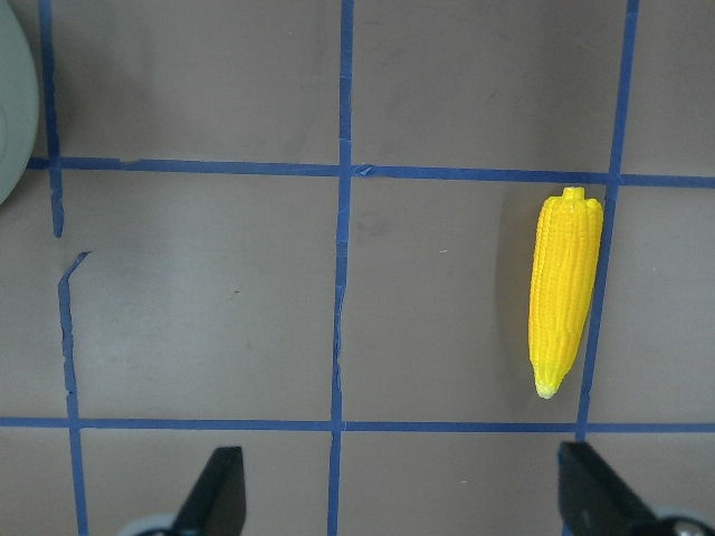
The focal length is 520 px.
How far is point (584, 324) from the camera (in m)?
0.484
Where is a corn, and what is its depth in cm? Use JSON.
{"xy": [570, 226], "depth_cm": 41.5}
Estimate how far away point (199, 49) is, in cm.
42.1
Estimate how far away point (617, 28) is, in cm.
43.1
